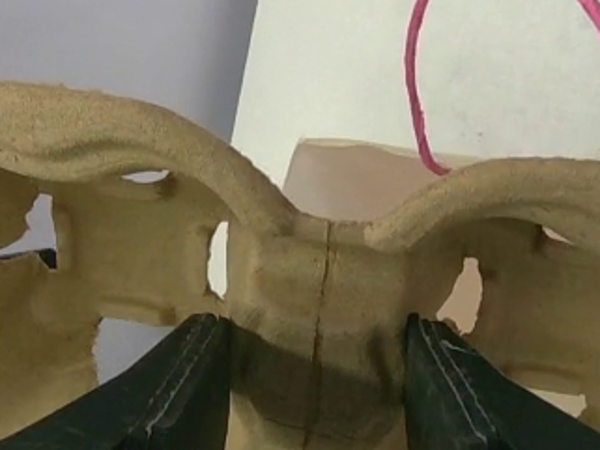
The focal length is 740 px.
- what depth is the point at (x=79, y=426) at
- The depth is 3.3 inches.
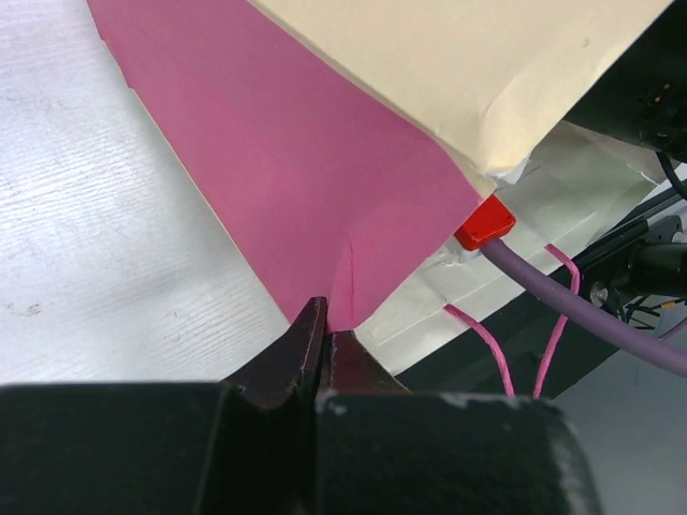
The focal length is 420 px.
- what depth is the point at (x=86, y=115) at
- The depth is 10.5 inches.
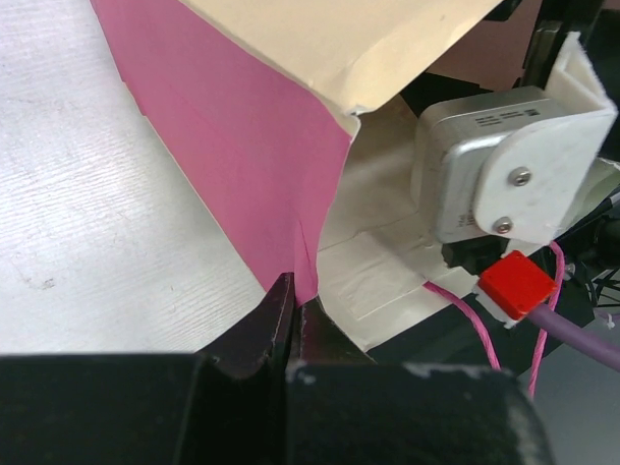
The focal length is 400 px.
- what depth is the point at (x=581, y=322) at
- The depth is 19.7 inches.
